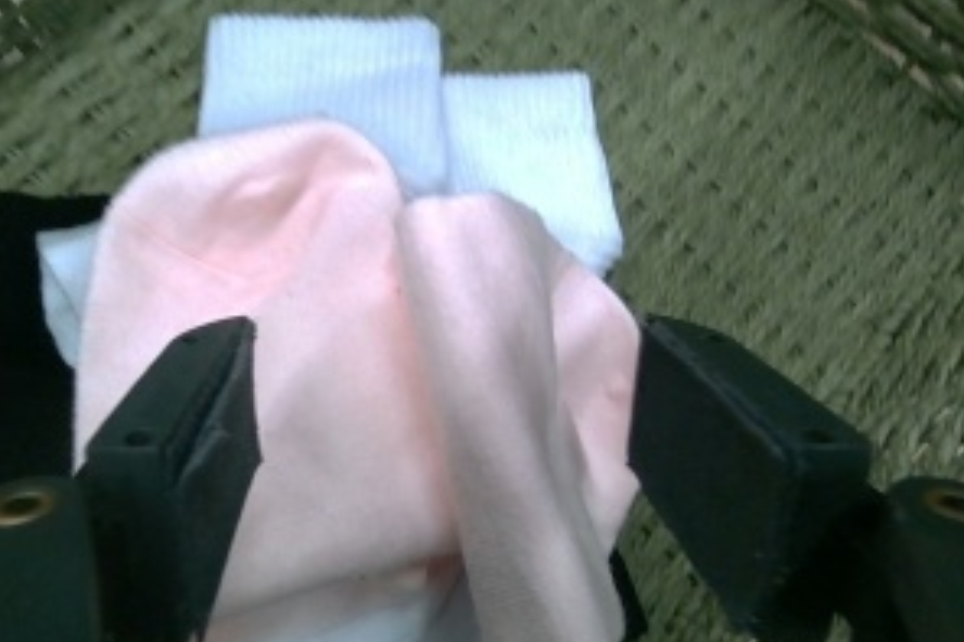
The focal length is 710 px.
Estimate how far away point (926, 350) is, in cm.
18.7
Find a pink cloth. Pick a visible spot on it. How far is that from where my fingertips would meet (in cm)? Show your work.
Where the fingertips would meet: at (438, 370), depth ≈ 11.4 cm
Pink cloth: at (447, 350), depth ≈ 9.6 cm
Forward = object depth - fingertip depth = 9.6 - 11.4 = -1.8 cm
Right of the fingertips ≈ 0.0 cm
Down from the fingertips ≈ -0.4 cm
Straight-line distance = √(forward² + right² + down²) = √((-1.8)² + 0.0² + (-0.4)²) = 1.8 cm
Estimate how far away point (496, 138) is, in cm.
20.7
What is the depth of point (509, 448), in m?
0.092
